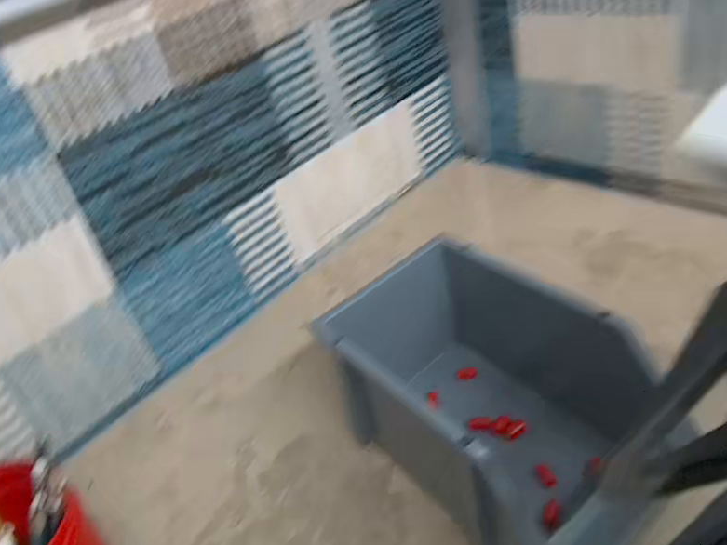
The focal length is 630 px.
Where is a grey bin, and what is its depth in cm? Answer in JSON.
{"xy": [451, 311], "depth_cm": 62.0}
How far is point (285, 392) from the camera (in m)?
0.624
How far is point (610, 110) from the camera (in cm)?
79.9
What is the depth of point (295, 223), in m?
0.785
